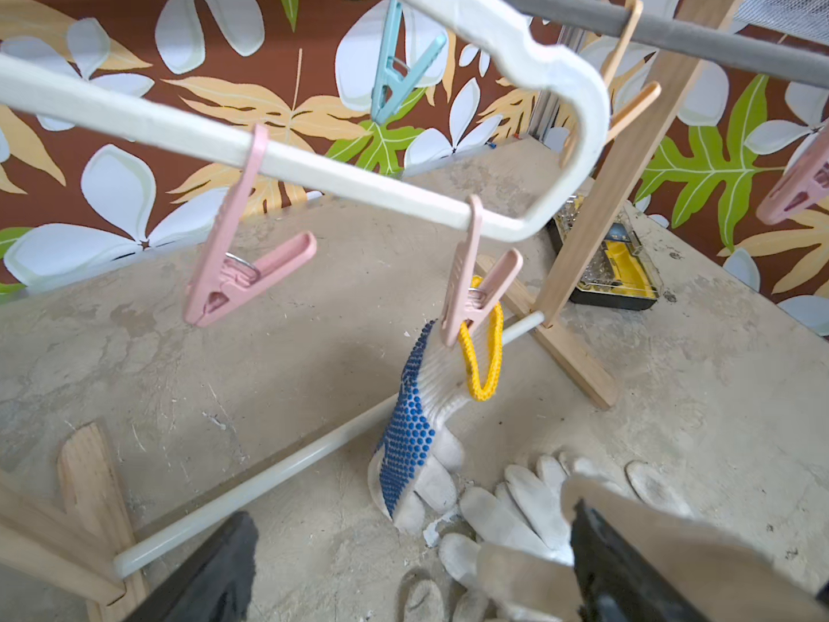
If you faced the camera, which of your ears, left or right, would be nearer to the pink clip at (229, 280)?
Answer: Right
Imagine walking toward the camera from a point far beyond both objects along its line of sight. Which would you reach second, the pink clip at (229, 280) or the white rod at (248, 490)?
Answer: The pink clip
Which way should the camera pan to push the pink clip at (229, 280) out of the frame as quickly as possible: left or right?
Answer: Right
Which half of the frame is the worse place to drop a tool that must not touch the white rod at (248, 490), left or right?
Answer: Left
